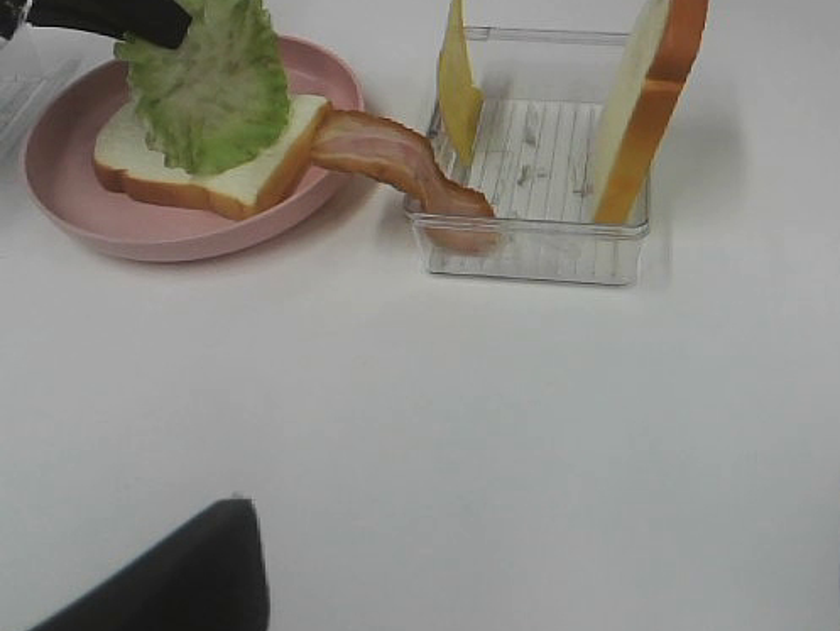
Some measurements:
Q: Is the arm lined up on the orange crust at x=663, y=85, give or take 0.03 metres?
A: no
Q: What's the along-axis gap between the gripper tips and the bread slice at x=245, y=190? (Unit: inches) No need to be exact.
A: 15 inches
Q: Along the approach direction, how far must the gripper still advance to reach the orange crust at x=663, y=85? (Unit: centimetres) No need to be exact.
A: 32 centimetres
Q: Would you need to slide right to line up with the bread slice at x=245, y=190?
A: no
